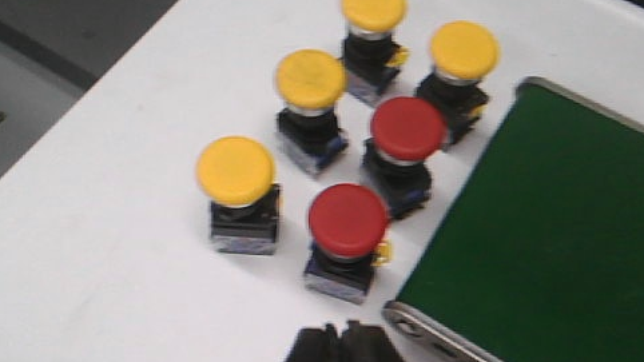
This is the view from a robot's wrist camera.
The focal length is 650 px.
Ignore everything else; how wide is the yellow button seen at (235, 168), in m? 0.037
